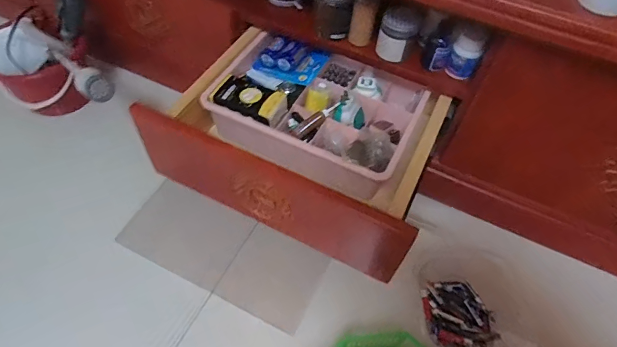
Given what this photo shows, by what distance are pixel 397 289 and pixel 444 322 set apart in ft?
0.304

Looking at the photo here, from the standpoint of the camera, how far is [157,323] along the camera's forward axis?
822mm

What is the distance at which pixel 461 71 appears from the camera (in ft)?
1.961

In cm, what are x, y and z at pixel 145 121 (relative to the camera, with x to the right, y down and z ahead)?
(-22.5, -7.2, 55.5)

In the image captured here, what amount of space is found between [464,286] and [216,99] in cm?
50.7

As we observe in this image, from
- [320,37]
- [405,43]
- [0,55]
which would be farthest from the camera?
[0,55]

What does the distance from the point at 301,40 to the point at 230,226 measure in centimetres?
37.0

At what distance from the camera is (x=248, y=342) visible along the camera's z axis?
62.2 centimetres

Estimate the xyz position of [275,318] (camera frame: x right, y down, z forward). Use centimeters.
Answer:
(-5.2, 23.1, 63.7)

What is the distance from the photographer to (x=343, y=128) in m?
0.625

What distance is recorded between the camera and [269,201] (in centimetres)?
55.7

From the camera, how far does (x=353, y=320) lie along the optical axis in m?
0.638

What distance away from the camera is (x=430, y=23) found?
1.960 ft

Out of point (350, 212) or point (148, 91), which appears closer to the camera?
point (350, 212)

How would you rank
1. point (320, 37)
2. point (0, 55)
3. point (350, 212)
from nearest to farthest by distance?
point (350, 212), point (320, 37), point (0, 55)

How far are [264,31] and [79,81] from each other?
0.311 m

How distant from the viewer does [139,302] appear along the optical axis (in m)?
0.827

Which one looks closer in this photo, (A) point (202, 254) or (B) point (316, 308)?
(B) point (316, 308)

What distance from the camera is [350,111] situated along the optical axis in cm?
62.9

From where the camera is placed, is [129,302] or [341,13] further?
[129,302]

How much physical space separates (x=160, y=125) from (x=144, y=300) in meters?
0.455

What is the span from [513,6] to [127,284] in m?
0.834

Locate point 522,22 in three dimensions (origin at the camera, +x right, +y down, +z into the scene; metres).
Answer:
(0.243, -0.172, 0.455)
